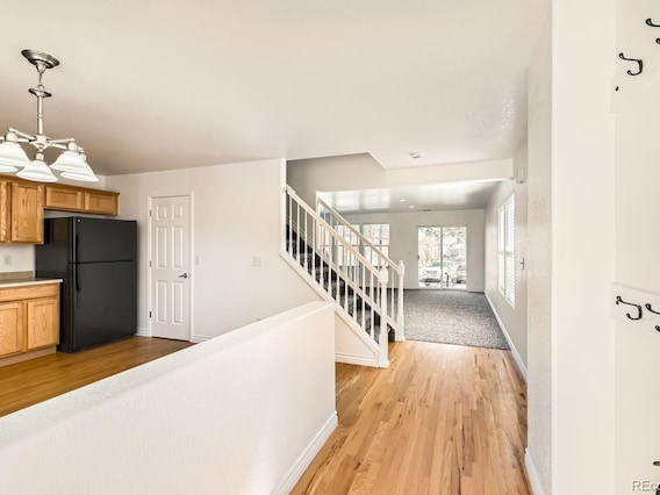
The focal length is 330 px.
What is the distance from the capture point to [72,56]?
1854 mm

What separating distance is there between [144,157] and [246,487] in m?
3.83

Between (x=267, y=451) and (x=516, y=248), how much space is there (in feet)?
10.9

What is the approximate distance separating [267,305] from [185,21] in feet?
10.2

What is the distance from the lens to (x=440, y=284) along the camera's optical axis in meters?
9.51

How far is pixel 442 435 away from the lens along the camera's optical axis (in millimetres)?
2280

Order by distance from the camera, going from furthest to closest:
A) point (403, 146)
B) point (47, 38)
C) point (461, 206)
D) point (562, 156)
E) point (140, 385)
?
point (461, 206)
point (403, 146)
point (47, 38)
point (562, 156)
point (140, 385)

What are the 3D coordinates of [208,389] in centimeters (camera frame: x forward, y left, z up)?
(123, 45, -53)

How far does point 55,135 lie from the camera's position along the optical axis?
3.20m

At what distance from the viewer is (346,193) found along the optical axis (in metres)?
5.40

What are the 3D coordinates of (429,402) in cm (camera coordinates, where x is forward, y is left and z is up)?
(276, -84, -131)

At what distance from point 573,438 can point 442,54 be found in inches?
78.0

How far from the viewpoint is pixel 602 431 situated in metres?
1.33

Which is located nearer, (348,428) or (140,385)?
(140,385)

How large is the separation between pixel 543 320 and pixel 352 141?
7.76ft

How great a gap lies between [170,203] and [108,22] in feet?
11.2

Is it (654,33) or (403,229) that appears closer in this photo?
(654,33)

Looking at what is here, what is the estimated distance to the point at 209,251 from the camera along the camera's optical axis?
14.6 ft

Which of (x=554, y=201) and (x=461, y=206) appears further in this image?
(x=461, y=206)

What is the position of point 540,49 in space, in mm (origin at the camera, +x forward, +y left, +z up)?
(1634, -1062, 997)

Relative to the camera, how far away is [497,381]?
10.3 feet

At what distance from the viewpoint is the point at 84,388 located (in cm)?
93

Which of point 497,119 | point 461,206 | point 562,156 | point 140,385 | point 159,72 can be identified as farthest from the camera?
point 461,206
